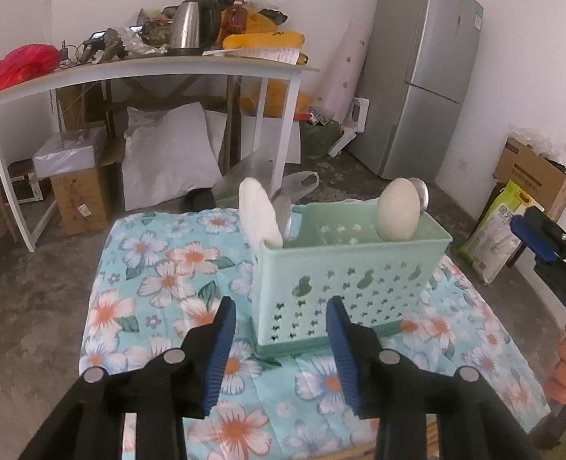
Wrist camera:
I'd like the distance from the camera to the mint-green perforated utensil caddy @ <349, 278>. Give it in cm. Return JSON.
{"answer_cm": 21.5}

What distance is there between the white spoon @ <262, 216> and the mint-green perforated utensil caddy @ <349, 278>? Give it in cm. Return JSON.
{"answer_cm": 8.8}

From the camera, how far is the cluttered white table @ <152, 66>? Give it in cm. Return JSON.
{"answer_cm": 58.8}

